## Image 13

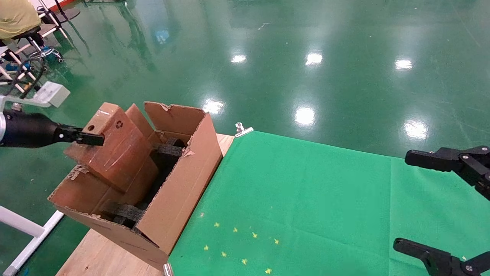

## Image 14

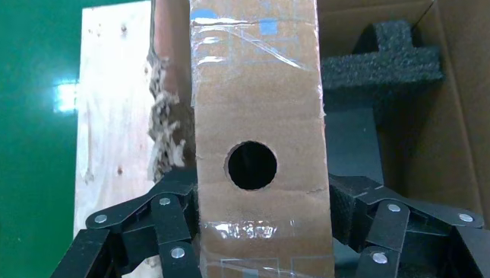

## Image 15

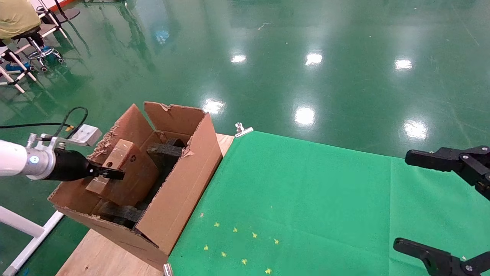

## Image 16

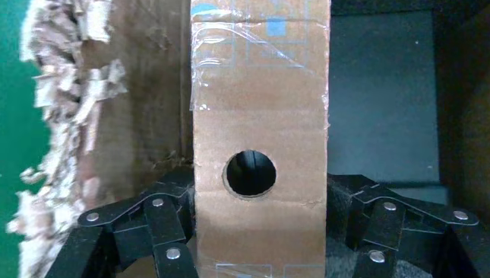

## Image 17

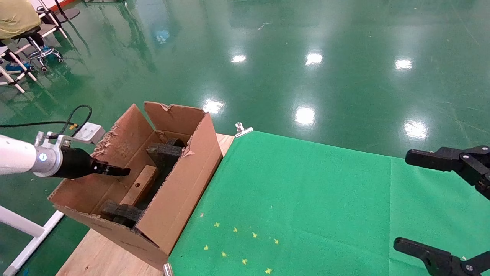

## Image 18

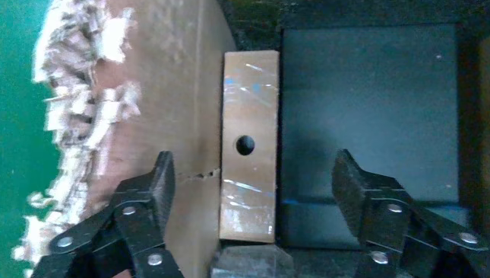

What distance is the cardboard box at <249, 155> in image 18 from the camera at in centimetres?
Its depth is about 30.0 cm.

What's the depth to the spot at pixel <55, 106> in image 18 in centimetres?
The spot at pixel <55, 106> in image 18 sits about 11.1 cm away.

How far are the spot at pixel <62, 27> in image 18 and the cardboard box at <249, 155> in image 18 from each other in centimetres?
~20.7 cm

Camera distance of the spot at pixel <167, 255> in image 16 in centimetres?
9.1 cm, roughly.

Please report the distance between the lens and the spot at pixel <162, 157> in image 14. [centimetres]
Approximately 25.1 cm.

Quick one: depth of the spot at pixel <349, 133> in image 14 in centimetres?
Around 48.4 cm.

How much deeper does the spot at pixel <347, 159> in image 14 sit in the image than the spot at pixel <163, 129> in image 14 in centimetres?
It's 22.1 cm deeper.

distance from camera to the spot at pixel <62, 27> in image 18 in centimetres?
Around 11.2 cm.

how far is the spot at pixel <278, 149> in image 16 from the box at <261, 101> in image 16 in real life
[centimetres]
About 1.9 cm.

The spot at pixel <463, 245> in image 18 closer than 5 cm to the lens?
No

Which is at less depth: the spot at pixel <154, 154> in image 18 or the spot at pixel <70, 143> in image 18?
The spot at pixel <70, 143> in image 18, it seems.

